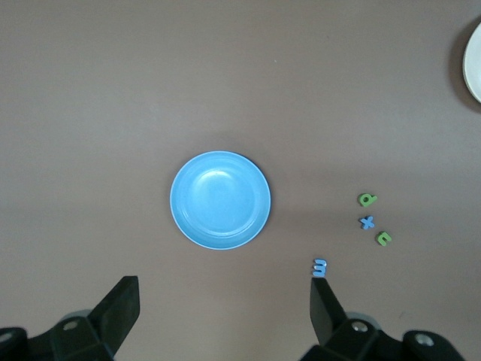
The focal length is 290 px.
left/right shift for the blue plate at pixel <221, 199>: left by 3.5 centimeters
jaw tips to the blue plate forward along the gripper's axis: 43.6 centimeters
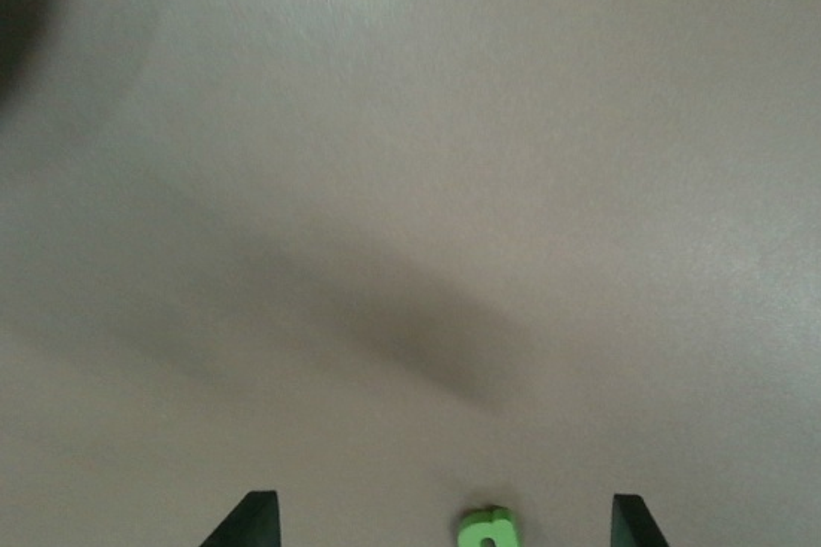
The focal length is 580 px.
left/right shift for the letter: right by 1.2 centimeters
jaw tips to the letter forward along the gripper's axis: 5.8 centimeters
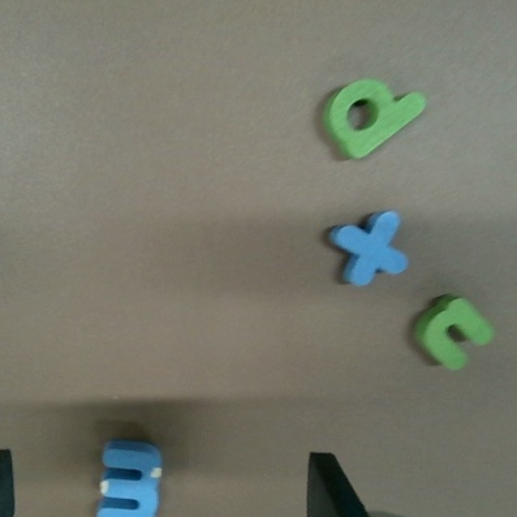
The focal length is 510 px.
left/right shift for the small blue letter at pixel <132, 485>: left by 1.4 centimeters
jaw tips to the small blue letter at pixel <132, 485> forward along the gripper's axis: 4.1 centimeters
